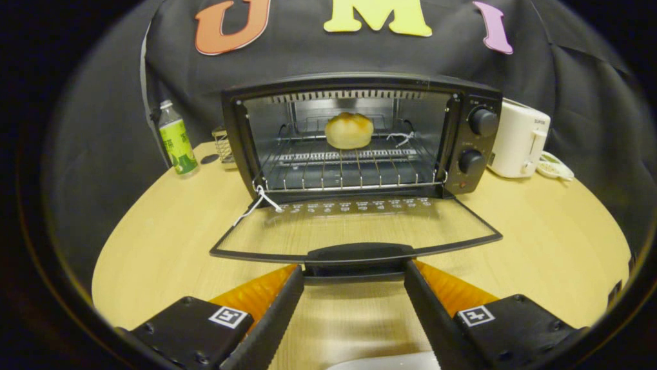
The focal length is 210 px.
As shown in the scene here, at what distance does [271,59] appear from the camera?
1.637 feet

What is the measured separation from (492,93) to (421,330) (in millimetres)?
303

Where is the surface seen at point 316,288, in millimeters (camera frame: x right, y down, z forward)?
(-15, 119, 190)

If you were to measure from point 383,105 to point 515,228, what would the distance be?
351mm

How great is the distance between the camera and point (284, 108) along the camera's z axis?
14.22 inches

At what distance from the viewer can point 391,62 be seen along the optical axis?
1.632ft

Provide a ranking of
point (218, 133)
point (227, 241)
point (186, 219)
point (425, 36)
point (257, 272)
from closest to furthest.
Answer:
point (257, 272) → point (227, 241) → point (186, 219) → point (218, 133) → point (425, 36)

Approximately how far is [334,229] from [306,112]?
0.868ft

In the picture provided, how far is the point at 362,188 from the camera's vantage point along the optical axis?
27.0 centimetres

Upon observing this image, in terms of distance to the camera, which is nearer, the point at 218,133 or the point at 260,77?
the point at 218,133

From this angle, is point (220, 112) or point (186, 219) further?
point (220, 112)

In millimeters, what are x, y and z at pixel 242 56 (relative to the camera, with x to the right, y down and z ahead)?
(-279, -443, 487)

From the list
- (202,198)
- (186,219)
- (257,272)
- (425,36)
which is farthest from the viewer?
(425,36)

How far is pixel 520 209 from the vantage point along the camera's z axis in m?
0.239

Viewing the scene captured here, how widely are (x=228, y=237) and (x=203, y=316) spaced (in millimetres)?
206

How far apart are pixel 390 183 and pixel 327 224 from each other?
10.3cm

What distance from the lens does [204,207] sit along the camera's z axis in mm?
316

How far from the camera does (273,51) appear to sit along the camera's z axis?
48.7cm

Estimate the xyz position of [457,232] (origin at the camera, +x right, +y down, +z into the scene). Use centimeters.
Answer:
(16.3, 7.1, 22.7)

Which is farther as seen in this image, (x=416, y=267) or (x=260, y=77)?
(x=260, y=77)

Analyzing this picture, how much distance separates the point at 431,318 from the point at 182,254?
303 mm

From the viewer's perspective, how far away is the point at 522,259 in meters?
0.166

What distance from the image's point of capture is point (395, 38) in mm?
459
